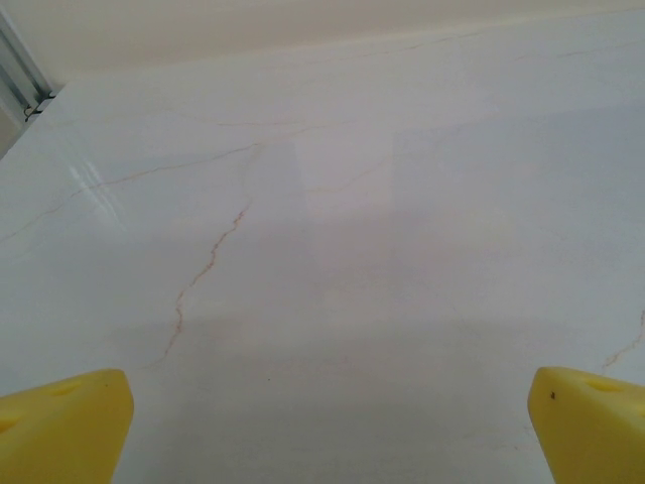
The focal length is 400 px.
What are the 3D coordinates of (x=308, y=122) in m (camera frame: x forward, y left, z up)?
(0.296, 0.011, 0.087)

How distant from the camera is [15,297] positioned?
213mm

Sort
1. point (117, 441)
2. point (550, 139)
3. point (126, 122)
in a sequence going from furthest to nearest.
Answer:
point (126, 122)
point (550, 139)
point (117, 441)

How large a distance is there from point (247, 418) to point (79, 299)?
11.7 cm

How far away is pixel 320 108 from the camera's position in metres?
0.307

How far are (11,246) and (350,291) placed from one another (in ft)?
0.694

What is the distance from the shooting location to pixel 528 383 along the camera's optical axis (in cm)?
15.5

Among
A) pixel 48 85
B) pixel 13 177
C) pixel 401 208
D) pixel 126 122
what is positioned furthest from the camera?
pixel 48 85

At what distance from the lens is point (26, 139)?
0.327 meters

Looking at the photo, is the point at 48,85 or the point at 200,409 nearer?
the point at 200,409

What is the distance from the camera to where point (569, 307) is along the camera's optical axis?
17.4cm

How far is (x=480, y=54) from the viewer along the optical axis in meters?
0.338

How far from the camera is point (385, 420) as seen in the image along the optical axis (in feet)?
0.496

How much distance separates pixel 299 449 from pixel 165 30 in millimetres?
402

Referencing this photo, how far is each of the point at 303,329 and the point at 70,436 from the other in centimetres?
11.1

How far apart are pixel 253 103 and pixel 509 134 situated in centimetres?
19.6

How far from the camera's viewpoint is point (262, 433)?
0.503ft

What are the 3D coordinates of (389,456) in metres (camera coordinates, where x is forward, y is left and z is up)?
(0.143, -0.024, -0.079)

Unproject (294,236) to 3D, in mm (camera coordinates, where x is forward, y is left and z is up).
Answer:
(220, 16, 2)

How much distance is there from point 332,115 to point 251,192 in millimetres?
96

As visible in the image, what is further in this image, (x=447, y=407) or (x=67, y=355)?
(x=67, y=355)

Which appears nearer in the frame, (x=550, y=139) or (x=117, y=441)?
(x=117, y=441)

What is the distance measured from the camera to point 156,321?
19.3 centimetres
